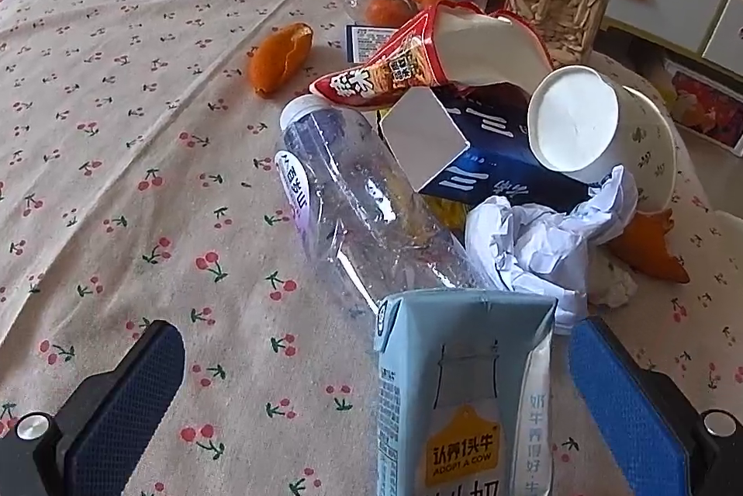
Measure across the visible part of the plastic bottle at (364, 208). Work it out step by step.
Actual size: about 5.8 cm
Opposite edges: (306, 252), (404, 178)
Size in the image = sqrt((404 - 306)^2 + (252 - 178)^2) = 123 px
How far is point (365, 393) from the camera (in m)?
0.190
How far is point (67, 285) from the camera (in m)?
0.193
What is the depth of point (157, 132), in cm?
27.5
